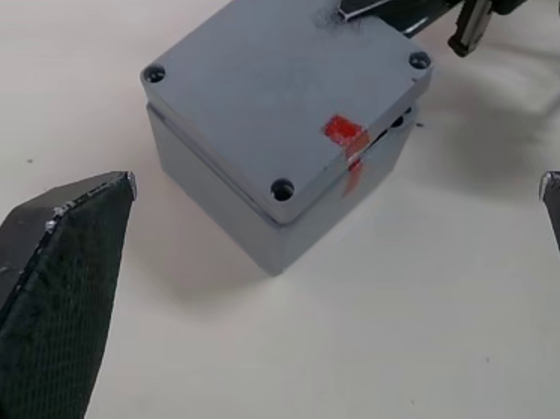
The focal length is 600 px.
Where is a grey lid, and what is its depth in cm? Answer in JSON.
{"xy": [275, 72], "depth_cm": 19.8}
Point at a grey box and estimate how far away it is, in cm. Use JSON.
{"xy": [230, 189], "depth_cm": 19.8}
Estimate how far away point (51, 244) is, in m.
0.07
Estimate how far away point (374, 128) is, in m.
0.19
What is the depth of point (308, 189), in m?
0.18
